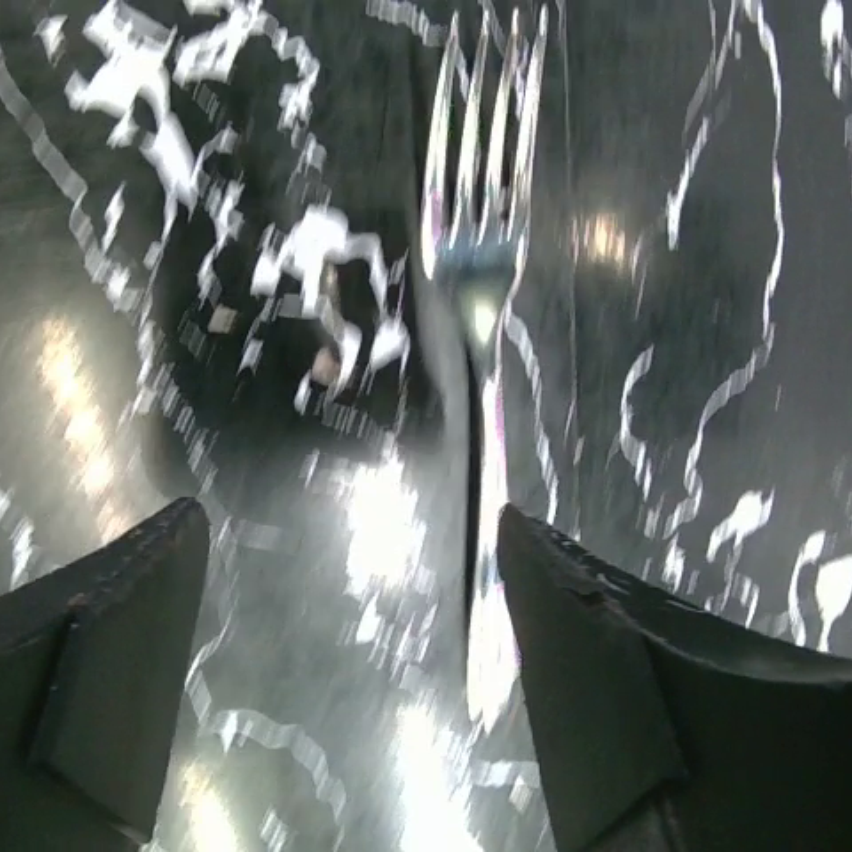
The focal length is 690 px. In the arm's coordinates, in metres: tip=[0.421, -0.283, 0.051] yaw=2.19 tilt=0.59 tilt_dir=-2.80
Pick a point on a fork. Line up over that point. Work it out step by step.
Fork: at (474, 244)
Where the gripper would land: (333, 468)
Gap right in the image ≈ 0.033 m
Gap up in the image ≈ 0.057 m
Image right, in the arm's axes = (cos(yaw), sin(yaw)) = (cos(2.19), sin(2.19)) = (-0.580, 0.814)
Image up, in the arm's axes = (-sin(yaw), cos(yaw)) = (-0.814, -0.580)
Move = gap right · image right + gap up · image up = 0.033 · (-0.580, 0.814) + 0.057 · (-0.814, -0.580) = (-0.066, -0.006) m
New position = tip + move = (0.421, -0.283) + (-0.066, -0.006) = (0.355, -0.289) m
Distance to move = √((-0.066)² + (-0.006)²) = 0.066 m
Lined up before the move (within 0.02 m)? 0.066 ≥ 0.02, so no
